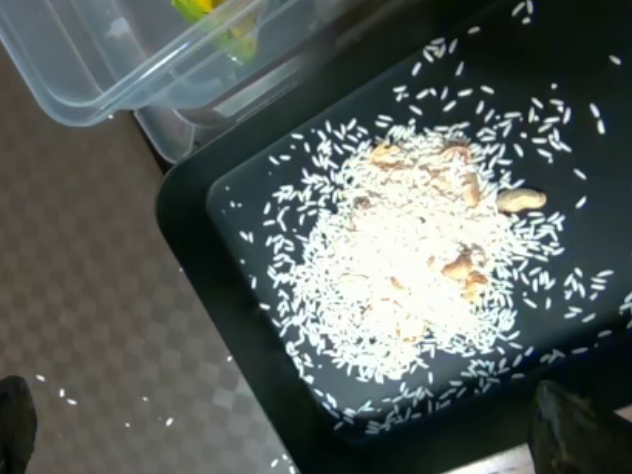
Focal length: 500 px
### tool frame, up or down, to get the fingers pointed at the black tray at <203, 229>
down

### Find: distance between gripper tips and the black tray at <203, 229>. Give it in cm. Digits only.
19.1

